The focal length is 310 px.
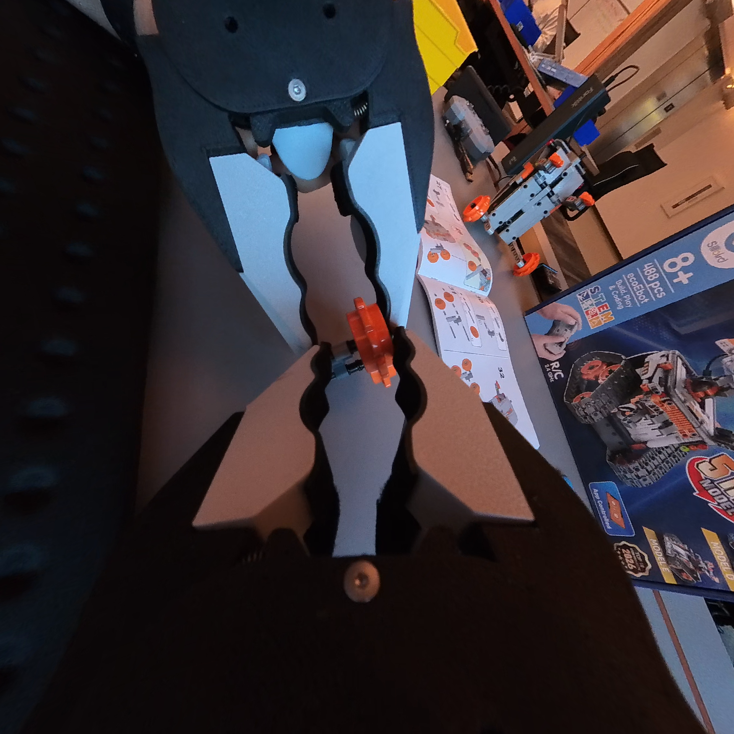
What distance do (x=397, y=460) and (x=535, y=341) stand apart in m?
0.304

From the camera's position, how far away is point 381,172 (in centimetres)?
12.0

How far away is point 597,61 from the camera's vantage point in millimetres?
2470

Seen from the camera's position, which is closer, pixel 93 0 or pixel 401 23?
pixel 401 23

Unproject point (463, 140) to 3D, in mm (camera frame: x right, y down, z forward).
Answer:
(161, -380, 517)

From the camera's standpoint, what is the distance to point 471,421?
87mm

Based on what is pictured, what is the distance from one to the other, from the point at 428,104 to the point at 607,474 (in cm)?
38.6

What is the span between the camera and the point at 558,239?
3765mm

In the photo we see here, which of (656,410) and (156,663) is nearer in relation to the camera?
(156,663)

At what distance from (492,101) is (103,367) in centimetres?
69.3

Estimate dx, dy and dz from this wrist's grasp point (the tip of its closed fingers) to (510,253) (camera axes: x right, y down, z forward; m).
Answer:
(0.229, -0.167, 0.334)

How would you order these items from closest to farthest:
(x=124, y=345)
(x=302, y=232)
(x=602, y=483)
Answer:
1. (x=124, y=345)
2. (x=302, y=232)
3. (x=602, y=483)

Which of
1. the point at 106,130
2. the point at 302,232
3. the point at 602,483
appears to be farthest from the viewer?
the point at 602,483

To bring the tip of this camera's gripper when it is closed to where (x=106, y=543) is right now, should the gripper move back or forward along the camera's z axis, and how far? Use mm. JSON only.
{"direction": "back", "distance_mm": 55}

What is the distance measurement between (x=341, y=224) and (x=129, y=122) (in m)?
0.146

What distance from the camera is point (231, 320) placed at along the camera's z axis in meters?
0.173

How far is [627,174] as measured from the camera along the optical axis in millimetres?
2364

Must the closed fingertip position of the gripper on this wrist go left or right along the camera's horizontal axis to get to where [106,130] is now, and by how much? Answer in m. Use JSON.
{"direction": "left", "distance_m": 0.123}

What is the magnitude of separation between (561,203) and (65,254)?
0.517 meters

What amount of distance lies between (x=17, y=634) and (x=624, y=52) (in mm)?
4037

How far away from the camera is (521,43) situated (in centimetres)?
203.9

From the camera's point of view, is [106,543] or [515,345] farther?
[515,345]

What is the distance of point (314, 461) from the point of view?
75 millimetres

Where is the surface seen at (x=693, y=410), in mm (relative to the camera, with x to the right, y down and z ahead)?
(301, 40, 284)

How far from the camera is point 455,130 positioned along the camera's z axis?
51.1 cm

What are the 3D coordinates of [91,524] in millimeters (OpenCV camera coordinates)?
(-87, 50, 97)

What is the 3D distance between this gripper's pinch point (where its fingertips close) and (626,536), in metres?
0.363
